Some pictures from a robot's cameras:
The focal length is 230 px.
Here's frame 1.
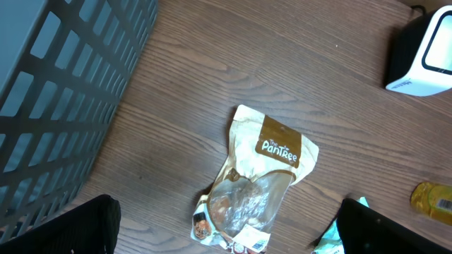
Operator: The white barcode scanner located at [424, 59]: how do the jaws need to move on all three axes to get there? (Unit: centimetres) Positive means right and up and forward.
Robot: [30.4, 1.3, 29.1]
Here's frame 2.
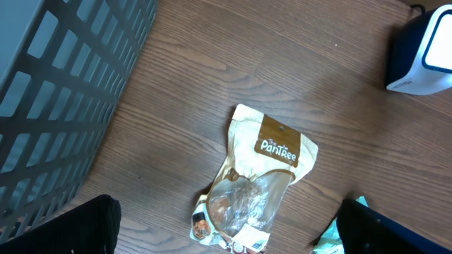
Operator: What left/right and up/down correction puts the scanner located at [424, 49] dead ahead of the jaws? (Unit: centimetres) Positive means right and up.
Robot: [30.2, 2.8]
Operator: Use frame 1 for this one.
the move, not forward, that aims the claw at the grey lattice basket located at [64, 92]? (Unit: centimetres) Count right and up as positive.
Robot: [-12.6, 1.9]
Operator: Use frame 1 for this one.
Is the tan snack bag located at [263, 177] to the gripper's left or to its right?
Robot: right
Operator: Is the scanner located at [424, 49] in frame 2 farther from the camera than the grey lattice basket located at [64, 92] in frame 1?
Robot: Yes.
